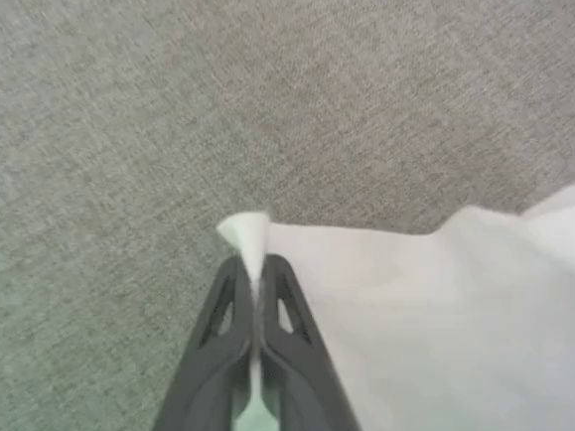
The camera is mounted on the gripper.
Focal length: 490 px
point x=530, y=19 z distance from camera (inches) ... 6.1
point x=509, y=210-point x=80, y=326 closer to camera ... point x=80, y=326
point x=188, y=285 depth value (inches) ... 4.6
